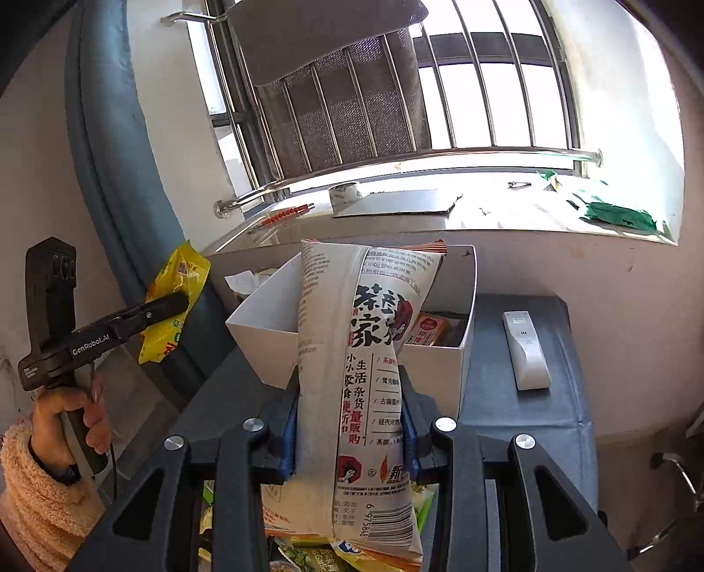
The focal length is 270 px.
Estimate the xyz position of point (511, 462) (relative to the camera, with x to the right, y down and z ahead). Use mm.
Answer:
(46, 45, 56)

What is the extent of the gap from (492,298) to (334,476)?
0.44 m

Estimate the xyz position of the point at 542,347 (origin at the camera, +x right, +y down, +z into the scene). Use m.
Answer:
(0.274, 0.061, 0.304)

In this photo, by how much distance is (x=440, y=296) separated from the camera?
1.326 ft

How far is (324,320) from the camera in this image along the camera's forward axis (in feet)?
0.32

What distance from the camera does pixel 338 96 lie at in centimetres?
68.7

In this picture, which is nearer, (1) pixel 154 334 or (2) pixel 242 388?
(1) pixel 154 334

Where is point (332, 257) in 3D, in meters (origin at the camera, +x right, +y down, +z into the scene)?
(-0.006, -0.020, 0.118)

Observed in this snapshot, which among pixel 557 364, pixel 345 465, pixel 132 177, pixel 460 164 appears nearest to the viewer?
pixel 345 465

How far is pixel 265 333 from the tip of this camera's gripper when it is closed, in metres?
0.19

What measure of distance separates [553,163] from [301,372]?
3.374 feet

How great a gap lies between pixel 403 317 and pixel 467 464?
0.186ft

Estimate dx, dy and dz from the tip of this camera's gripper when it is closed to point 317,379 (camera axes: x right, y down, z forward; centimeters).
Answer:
(-1.1, -1.1, -4.1)

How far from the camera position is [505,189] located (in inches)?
21.53

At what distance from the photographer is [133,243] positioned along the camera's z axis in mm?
521

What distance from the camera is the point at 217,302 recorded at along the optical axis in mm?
731

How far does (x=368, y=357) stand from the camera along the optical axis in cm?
8.8

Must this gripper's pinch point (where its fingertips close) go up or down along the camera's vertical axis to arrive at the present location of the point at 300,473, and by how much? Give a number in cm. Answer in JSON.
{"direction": "down", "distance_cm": 2.0}

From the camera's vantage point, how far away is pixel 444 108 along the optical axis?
60.1 centimetres

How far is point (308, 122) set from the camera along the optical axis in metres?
0.78

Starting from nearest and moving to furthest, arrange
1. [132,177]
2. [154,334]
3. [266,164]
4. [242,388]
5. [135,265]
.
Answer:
[154,334]
[242,388]
[132,177]
[135,265]
[266,164]

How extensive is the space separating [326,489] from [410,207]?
551 mm

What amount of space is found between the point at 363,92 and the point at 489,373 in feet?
2.75

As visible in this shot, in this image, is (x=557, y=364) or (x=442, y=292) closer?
(x=557, y=364)

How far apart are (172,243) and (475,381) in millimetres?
721

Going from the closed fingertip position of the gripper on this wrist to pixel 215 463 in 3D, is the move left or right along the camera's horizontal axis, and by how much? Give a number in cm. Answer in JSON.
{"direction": "left", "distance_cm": 3.8}

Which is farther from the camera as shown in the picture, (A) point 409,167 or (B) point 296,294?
(A) point 409,167
